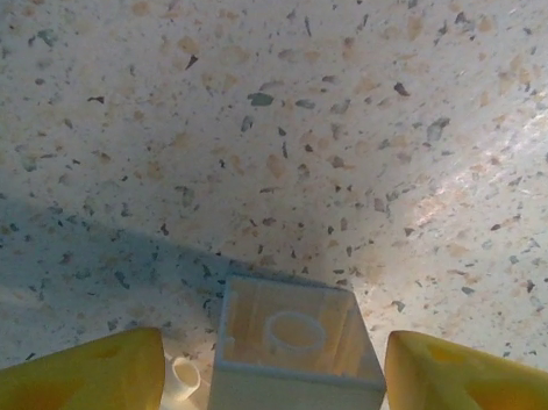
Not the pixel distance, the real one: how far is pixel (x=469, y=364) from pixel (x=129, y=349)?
2.3 inches
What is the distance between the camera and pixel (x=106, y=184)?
3.9 inches
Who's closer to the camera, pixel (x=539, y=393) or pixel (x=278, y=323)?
pixel (x=539, y=393)
